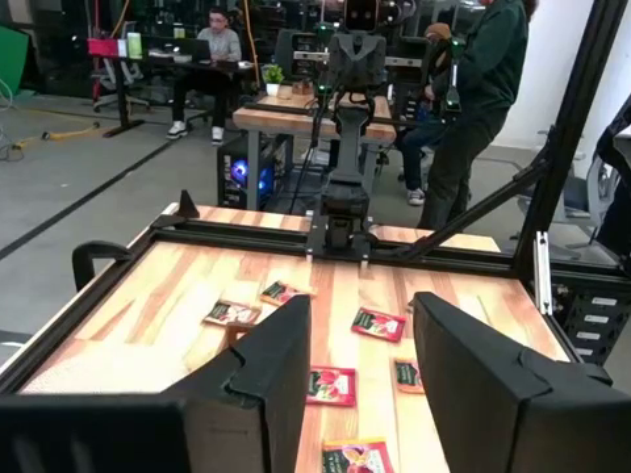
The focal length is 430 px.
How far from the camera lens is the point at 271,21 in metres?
3.642

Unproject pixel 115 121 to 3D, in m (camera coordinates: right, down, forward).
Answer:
(-2.000, -1.148, 4.295)

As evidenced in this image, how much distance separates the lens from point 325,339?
2.047ft

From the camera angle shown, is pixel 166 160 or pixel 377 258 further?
pixel 166 160

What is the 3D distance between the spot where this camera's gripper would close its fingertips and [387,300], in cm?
63.0

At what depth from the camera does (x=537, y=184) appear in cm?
74.9

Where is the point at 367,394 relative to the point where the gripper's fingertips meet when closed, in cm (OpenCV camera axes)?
(5.3, 18.0, 42.5)

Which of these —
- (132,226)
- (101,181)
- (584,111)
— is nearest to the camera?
(584,111)

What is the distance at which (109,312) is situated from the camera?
2.089 ft

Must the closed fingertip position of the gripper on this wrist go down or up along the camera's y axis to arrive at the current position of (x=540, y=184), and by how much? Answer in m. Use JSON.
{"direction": "up", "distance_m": 0.111}

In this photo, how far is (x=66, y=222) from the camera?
2499 millimetres

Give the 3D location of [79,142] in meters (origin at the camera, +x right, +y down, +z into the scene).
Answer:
(-2.068, -0.823, 3.772)

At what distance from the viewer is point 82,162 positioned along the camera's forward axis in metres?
3.362

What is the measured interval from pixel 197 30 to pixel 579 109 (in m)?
3.610

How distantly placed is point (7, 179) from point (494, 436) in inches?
143.46

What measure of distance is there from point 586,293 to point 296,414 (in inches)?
35.34

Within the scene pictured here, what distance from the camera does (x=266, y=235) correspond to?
34.11 inches

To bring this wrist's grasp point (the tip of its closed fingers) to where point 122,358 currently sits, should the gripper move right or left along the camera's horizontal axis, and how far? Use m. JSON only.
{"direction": "left", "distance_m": 0.259}

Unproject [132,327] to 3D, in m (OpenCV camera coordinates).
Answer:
(-0.261, 0.131, 0.611)

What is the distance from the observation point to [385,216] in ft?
9.521

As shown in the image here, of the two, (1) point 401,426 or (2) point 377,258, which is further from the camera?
(2) point 377,258

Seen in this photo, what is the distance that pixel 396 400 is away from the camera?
0.531m

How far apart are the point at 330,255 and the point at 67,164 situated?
3175mm

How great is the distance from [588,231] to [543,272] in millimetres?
2438

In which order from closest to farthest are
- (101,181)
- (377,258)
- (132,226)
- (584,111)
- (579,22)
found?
(584,111) → (377,258) → (132,226) → (101,181) → (579,22)

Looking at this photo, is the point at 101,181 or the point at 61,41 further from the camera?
the point at 61,41

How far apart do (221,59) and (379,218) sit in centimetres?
193.0
